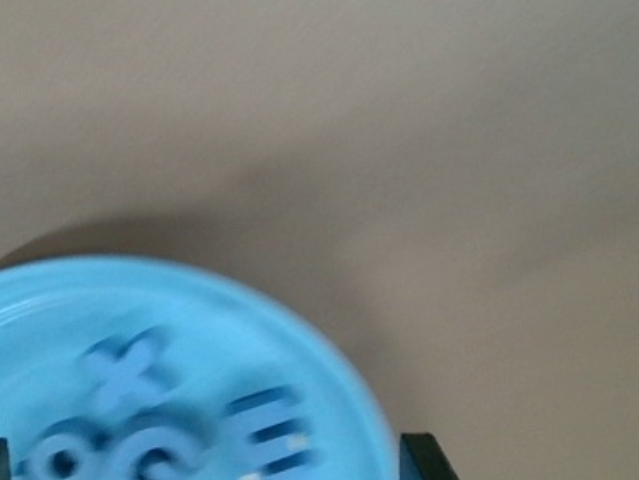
How far do the fingertips need to slide left or right to match up with the blue plate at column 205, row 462 in cm? Should be 0.4 cm to the left.
Moving forward 4.4 cm along where it's aimed, does the hand stay short of the blue plate? yes
